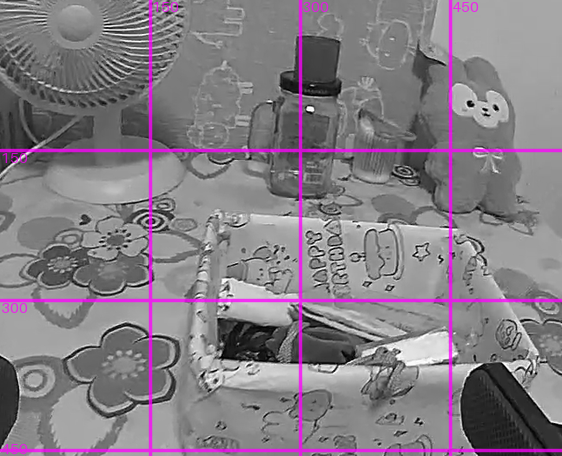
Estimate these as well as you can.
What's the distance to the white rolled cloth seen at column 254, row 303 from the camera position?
36.0 cm.
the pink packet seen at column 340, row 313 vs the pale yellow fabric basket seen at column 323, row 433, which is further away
The pink packet.
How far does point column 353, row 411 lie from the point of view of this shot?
26.4 cm.
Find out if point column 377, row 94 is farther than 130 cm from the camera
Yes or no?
No.
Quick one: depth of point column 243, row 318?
35.7 cm.
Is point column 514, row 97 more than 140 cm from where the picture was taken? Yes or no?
No.
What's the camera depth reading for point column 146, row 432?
31.9 cm.
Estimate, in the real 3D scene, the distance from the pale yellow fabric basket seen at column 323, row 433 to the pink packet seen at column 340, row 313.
9.2 cm.
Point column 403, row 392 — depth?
26.2 cm.
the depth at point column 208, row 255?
32.8 cm.
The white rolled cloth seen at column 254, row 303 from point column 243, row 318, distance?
1.2 cm.
